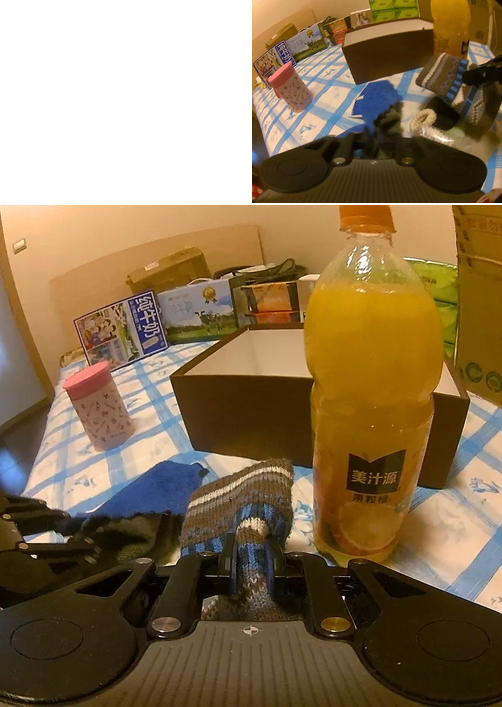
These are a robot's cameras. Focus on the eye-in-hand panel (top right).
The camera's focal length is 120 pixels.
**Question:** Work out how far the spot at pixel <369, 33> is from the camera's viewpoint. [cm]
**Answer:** I'd estimate 44.4 cm.

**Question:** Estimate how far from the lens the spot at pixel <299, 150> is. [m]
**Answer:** 0.060 m.

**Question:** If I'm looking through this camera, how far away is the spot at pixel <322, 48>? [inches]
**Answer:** 28.0 in.

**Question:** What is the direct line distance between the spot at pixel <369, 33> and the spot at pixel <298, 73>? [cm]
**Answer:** Close to 43.1 cm.

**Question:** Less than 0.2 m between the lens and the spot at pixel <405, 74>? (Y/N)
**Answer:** N.

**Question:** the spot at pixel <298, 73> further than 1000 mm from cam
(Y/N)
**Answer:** N.

